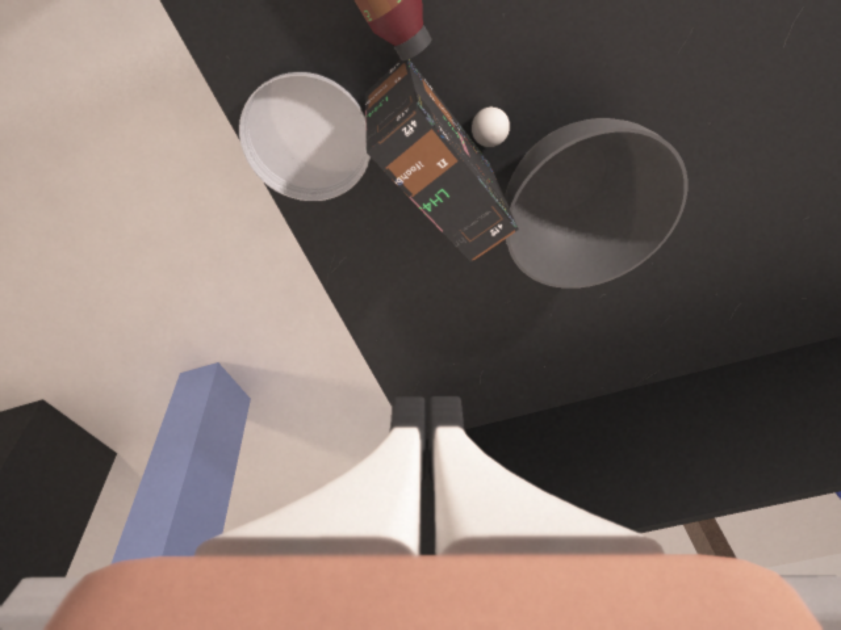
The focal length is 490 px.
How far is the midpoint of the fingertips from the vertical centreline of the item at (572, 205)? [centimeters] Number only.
24
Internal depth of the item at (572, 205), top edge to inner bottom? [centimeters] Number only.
9
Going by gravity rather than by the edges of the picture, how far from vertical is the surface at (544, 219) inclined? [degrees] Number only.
43
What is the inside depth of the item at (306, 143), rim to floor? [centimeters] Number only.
2
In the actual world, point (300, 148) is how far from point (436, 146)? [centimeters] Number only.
18
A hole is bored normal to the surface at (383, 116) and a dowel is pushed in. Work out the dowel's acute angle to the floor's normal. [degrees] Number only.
90
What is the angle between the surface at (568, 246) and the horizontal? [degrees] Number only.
61
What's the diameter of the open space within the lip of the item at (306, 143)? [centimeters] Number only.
12
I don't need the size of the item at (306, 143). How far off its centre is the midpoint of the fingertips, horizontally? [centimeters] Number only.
12
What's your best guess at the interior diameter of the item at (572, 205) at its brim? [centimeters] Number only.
16
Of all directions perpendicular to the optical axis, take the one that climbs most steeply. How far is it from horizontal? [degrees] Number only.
42
